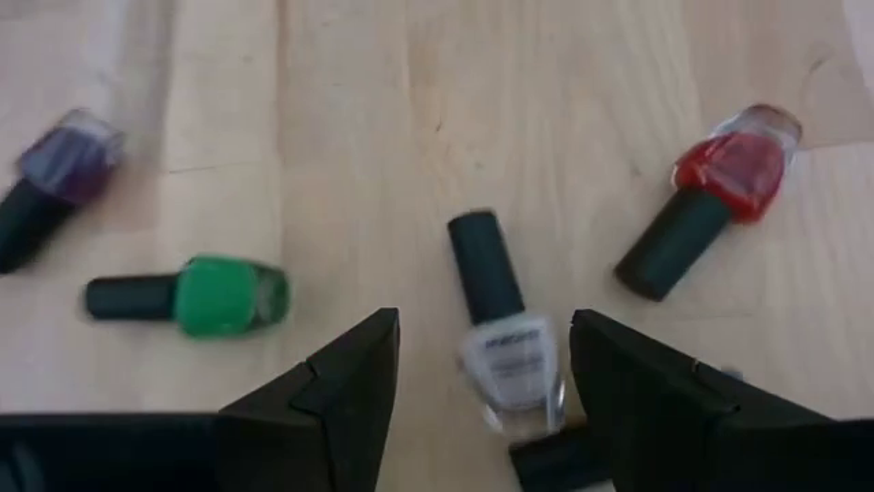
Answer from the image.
[request] Suppose this photo were printed on window glass so it reads correctly from indoors. Seen from outdoors, is the round black cap at pixel (x=493, y=294) to the right or left of the purple nail polish bottle at pixel (x=68, y=163)?
[reply] Left
[request] Would it be wrong to deny that the purple nail polish bottle at pixel (x=68, y=163) is to the right of the round black cap at pixel (x=493, y=294), from the camera's perspective?
[reply] No
